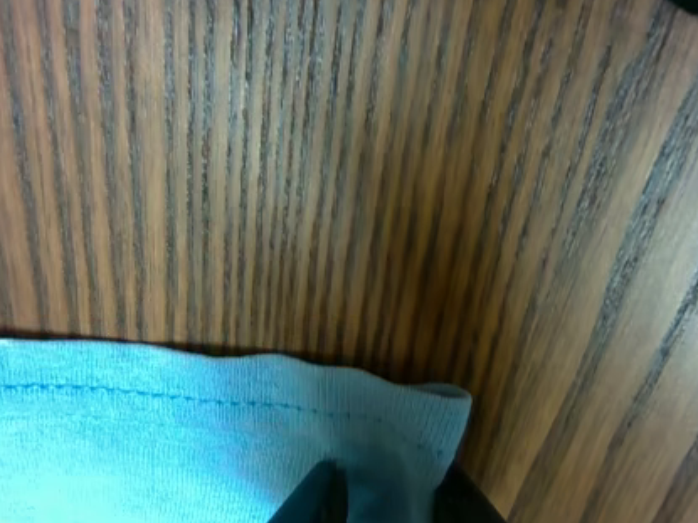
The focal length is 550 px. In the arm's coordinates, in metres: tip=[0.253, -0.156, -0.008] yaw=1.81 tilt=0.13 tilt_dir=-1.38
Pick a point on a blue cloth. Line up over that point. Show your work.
Blue cloth: at (78, 468)
Going straight down, the gripper lands at: (384, 492)
Gap right in the image ≈ -0.059 m
Gap up in the image ≈ -0.002 m
Image right, in the arm's axes = (cos(yaw), sin(yaw)) = (cos(1.81), sin(1.81)) = (-0.237, 0.972)
Image up, in the arm's axes = (-sin(yaw), cos(yaw)) = (-0.972, -0.237)
Move = gap right * image right + gap up * image up = -0.059 * (-0.237, 0.972) + (-0.002) * (-0.972, -0.237) = (0.016, -0.057) m
Target = tip + move = (0.253, -0.156) + (0.016, -0.057) = (0.269, -0.213) m
Distance to move = sqrt(0.016^2 + (-0.057)^2) = 0.059 m
Lined up to begin with (within 0.02 m)? 0.059 >= 0.02, so no
